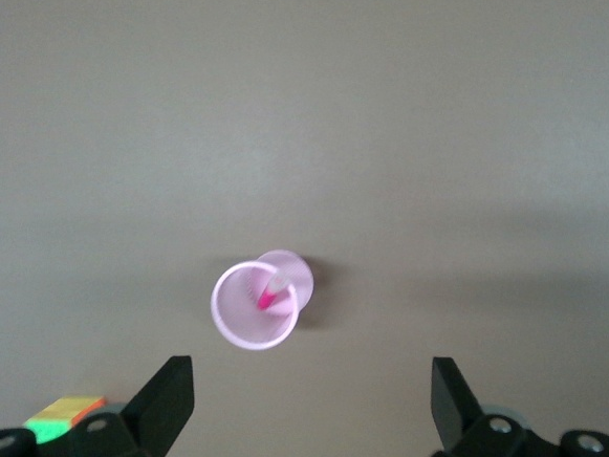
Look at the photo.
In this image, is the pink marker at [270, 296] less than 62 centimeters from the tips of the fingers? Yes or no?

yes

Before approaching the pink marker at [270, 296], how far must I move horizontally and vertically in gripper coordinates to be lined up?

7.1 centimeters to the left, 4.8 centimeters down

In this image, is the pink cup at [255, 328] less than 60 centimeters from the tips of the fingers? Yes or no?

yes

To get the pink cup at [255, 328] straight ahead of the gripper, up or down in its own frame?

down

